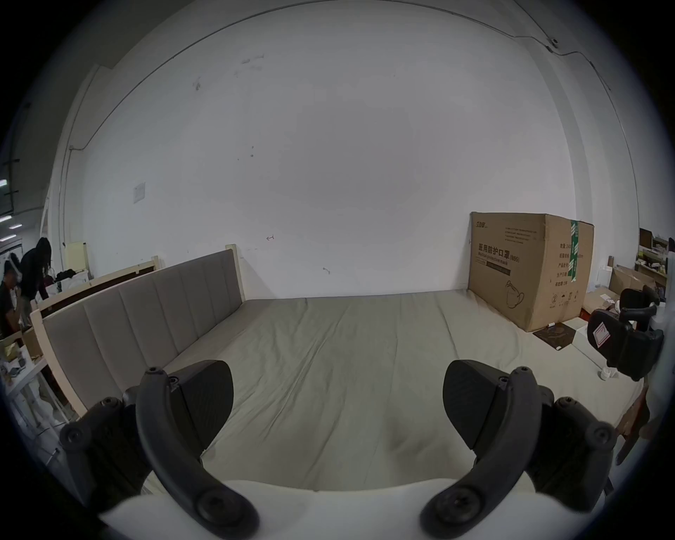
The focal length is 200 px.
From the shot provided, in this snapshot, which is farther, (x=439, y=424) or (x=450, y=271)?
(x=450, y=271)

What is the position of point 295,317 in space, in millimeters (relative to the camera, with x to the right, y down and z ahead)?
(-211, 232, 960)

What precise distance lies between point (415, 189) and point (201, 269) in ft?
4.04

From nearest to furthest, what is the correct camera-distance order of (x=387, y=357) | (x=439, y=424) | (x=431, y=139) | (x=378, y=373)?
(x=439, y=424), (x=378, y=373), (x=387, y=357), (x=431, y=139)

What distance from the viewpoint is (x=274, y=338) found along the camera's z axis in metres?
0.77

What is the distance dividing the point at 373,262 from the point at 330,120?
90.2 cm

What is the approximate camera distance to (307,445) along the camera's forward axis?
319mm

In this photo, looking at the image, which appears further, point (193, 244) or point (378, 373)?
point (193, 244)

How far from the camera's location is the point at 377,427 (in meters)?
0.36

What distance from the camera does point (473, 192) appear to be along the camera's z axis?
3.290 ft

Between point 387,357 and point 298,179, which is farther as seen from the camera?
point 298,179

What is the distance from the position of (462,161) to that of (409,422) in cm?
134.0

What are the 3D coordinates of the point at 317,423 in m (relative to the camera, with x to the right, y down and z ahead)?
(-0.047, 0.360, 0.380)

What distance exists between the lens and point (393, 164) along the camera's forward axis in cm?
101.6

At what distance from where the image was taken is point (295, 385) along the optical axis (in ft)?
1.67

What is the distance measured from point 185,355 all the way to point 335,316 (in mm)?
709

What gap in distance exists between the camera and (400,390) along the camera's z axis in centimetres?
46.3

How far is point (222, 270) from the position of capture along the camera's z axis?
1.02 meters

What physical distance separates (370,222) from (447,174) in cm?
57.4

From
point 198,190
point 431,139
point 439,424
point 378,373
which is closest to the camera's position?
point 439,424

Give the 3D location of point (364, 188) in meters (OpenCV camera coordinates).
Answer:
(0.149, -0.465, 1.067)

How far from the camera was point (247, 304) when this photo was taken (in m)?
1.17

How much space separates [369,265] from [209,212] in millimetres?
1126
